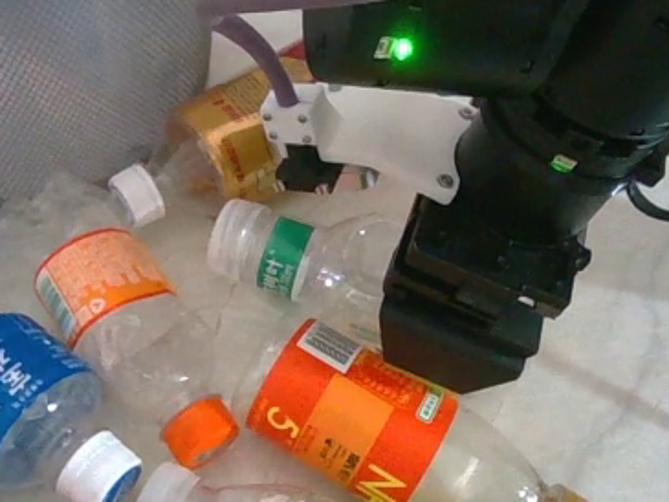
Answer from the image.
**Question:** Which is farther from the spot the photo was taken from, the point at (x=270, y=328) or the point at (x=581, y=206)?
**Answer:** The point at (x=270, y=328).

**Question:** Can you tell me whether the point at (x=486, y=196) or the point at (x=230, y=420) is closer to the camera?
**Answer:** The point at (x=486, y=196).

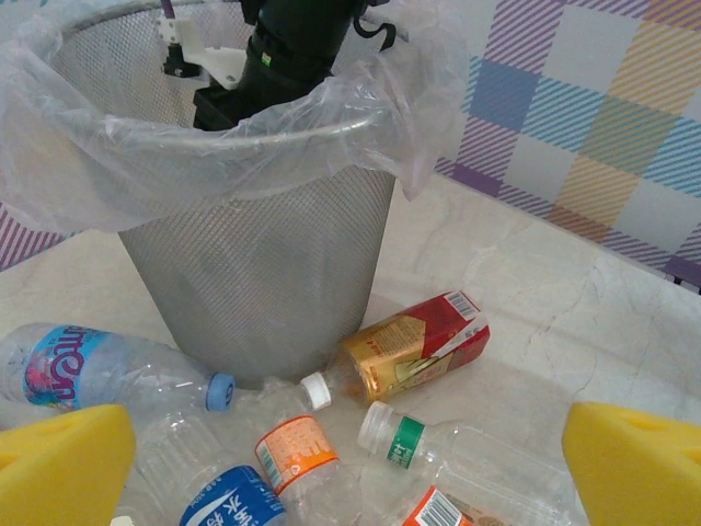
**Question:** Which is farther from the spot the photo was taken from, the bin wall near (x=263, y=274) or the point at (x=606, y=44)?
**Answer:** The point at (x=606, y=44).

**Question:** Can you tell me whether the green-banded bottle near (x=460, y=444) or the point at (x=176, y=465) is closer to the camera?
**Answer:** The point at (x=176, y=465).

